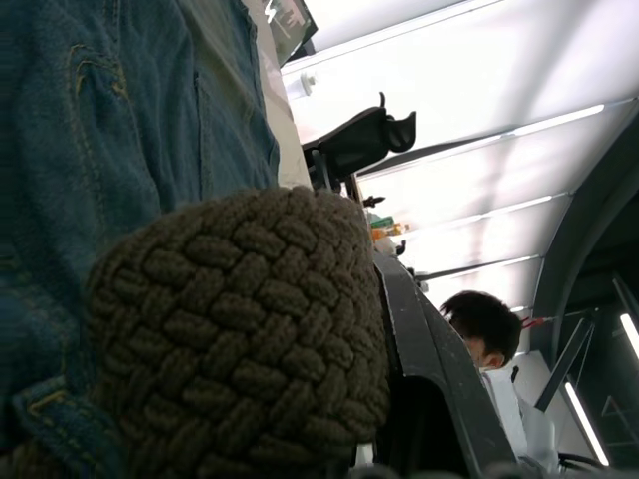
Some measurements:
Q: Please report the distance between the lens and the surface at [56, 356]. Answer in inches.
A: Approximately 4.5 inches
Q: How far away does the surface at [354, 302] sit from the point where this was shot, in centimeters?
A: Approximately 6.3 centimeters
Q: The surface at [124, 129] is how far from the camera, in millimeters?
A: Approximately 189 millimeters
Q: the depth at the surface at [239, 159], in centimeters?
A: Approximately 35.9 centimeters
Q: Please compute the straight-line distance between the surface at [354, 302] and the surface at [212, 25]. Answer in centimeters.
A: Approximately 41.2 centimeters
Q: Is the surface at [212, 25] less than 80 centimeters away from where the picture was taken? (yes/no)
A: Yes
